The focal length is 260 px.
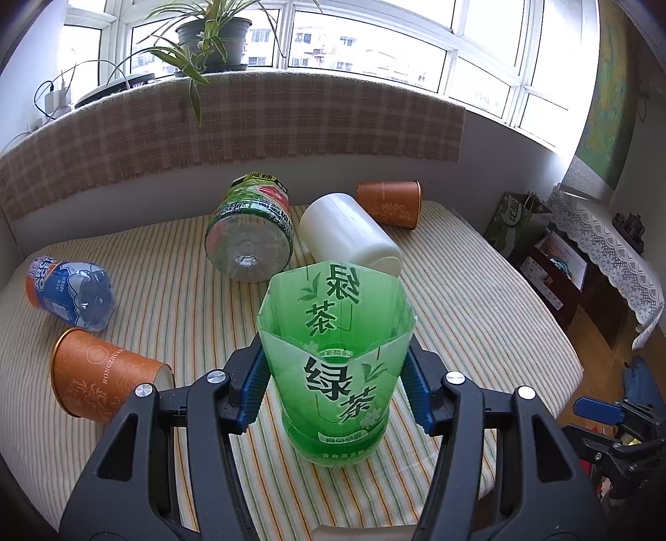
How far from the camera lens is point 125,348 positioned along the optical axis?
0.165 metres

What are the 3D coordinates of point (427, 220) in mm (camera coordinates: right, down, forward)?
(152, -71, 394)

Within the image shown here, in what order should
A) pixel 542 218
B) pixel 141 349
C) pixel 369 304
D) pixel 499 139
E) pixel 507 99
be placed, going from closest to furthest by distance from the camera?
pixel 369 304 < pixel 141 349 < pixel 499 139 < pixel 542 218 < pixel 507 99

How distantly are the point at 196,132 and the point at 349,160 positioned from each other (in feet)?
0.805

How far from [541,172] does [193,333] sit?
103.2 centimetres

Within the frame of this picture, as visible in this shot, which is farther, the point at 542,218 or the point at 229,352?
the point at 542,218

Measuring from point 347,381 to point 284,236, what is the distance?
0.161 metres

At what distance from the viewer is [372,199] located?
32.6 cm

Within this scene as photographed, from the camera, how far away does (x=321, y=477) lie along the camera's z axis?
12.7 centimetres

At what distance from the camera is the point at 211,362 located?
180 mm

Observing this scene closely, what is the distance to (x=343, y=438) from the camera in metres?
0.094

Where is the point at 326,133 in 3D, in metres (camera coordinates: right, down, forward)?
(-0.012, -0.198, 0.355)

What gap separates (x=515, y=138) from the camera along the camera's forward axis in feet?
1.602

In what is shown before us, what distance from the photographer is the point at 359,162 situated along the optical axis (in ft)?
1.346

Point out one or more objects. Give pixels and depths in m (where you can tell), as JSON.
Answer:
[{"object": "green-red bottle cup", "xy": [251, 233], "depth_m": 0.212}, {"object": "blue bottle cup", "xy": [68, 291]}, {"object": "striped tablecloth", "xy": [458, 316], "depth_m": 0.251}, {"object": "white cup", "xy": [349, 235], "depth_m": 0.219}, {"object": "green cut-bottle cup", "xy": [337, 362]}]

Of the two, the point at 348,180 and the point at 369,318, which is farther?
the point at 348,180

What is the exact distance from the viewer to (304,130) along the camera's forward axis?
33.9cm

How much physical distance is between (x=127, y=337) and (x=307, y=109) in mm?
357
